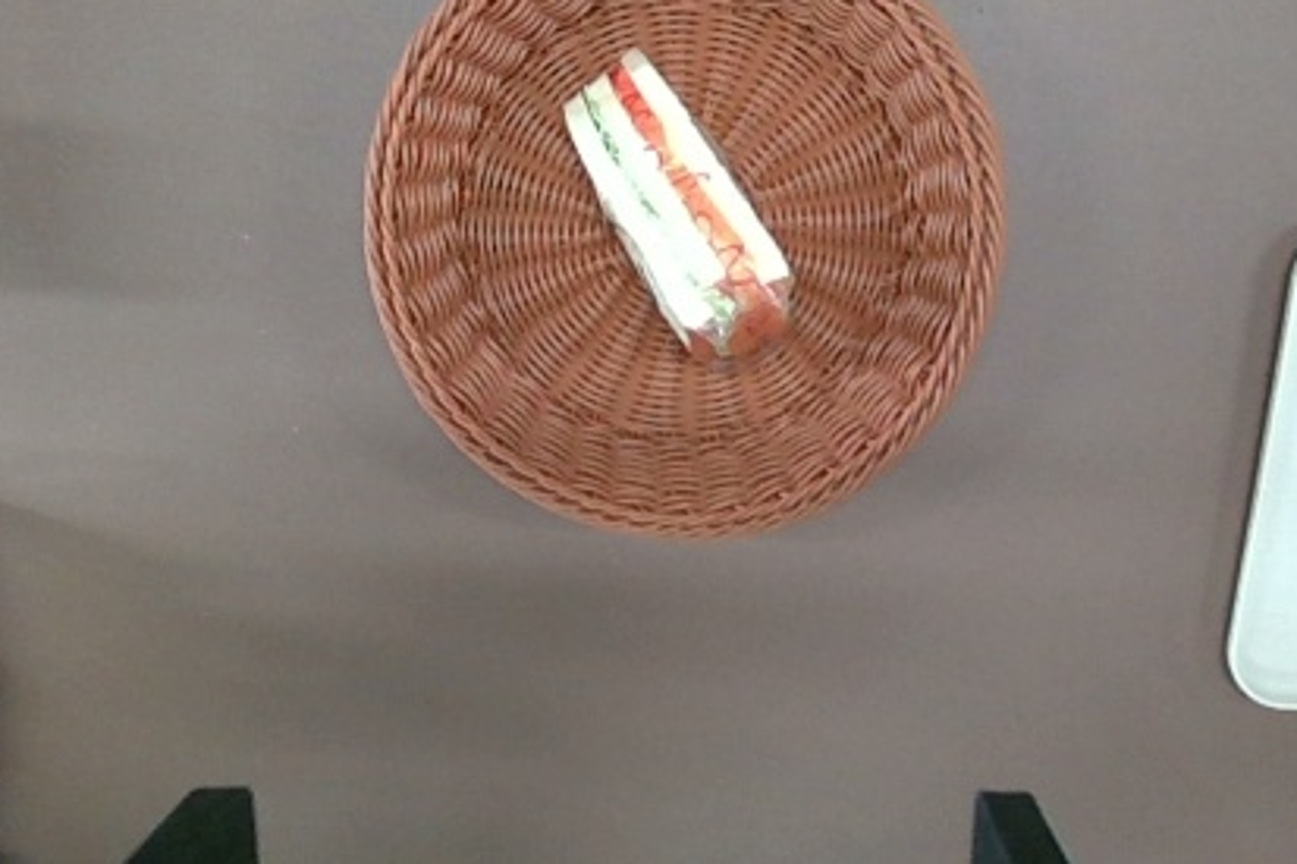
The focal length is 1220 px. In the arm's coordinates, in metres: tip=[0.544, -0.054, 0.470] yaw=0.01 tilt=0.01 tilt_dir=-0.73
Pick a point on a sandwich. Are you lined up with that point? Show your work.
Sandwich: at (683, 212)
Going straight down, the gripper lands at: (681, 368)
Offset right in the image ≈ 0.004 m
Offset up in the image ≈ 0.078 m
Image right, in the arm's axes = (cos(yaw), sin(yaw)) = (cos(0.01), sin(0.01)) = (1.000, 0.010)
Image up, in the arm's axes = (-sin(yaw), cos(yaw)) = (-0.010, 1.000)
Move = offset right × image right + offset up × image up = 0.004 × (1.000, 0.010) + 0.078 × (-0.010, 1.000) = (0.003, 0.078) m
Goal = tip + move = (0.544, -0.054) + (0.003, 0.078) = (0.547, 0.024) m
Distance to move = √(0.003² + 0.078²) = 0.078 m
Lined up (within 0.02 m)? 0.078 ≥ 0.02, so no
